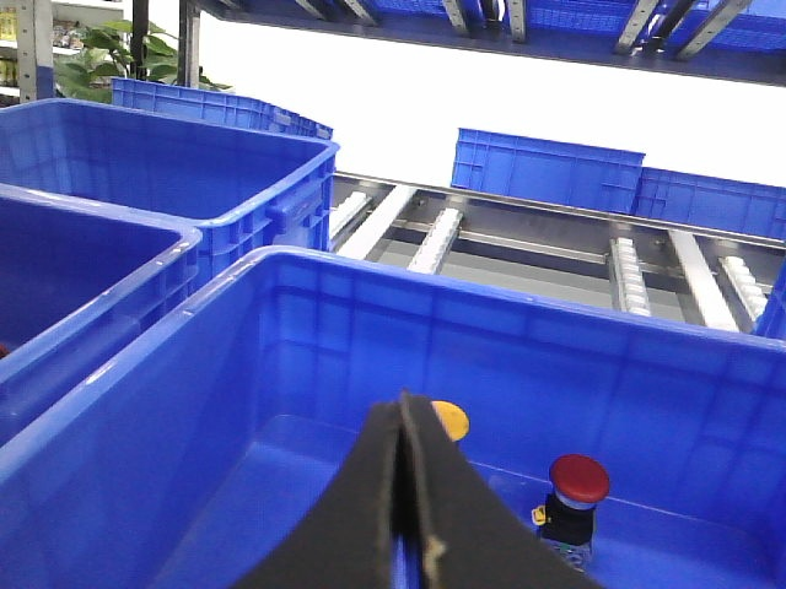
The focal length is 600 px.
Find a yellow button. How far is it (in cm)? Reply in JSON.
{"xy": [455, 420], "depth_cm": 41.8}
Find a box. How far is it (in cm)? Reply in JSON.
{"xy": [181, 460], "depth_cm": 38.2}
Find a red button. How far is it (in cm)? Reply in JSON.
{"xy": [580, 477], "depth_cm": 38.3}
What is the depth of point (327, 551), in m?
0.068
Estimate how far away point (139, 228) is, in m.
0.453
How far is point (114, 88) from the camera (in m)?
1.501
